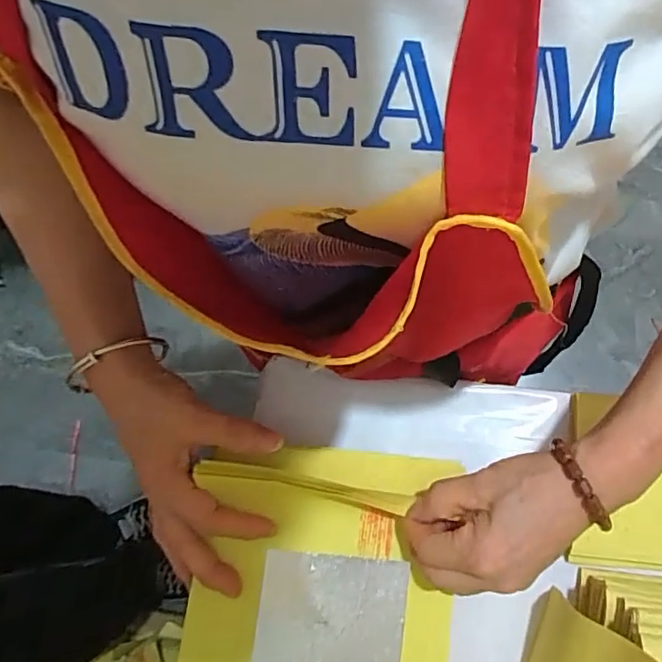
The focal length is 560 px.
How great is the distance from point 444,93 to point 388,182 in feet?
0.102

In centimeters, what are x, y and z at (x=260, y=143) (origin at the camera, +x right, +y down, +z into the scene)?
(-1.8, -5.5, 17.0)

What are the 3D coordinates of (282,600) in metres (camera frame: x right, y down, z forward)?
(-0.025, 0.166, 0.355)

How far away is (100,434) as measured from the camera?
137.8 centimetres

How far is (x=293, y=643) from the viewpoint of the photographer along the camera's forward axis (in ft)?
1.151

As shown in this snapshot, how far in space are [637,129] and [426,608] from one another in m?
0.300

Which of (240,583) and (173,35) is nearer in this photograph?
(173,35)

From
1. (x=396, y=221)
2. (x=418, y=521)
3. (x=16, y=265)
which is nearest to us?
(x=396, y=221)

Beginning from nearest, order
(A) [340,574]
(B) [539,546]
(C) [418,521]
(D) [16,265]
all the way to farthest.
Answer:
1. (B) [539,546]
2. (C) [418,521]
3. (A) [340,574]
4. (D) [16,265]

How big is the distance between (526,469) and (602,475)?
1.55 inches

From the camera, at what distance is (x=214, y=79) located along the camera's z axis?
6.36 inches

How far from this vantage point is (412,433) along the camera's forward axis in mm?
406

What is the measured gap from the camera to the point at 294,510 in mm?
355

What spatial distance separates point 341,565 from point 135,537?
102.9 centimetres

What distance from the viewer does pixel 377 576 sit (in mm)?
351

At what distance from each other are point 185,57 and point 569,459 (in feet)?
0.795

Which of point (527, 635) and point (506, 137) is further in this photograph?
point (527, 635)

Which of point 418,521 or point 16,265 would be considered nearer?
point 418,521

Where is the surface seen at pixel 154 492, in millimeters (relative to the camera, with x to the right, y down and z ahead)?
(-99, 96, 359)

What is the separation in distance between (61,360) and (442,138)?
4.825ft

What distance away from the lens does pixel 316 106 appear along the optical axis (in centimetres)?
16.2

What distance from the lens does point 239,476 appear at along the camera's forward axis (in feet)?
1.156

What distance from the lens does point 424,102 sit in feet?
0.515
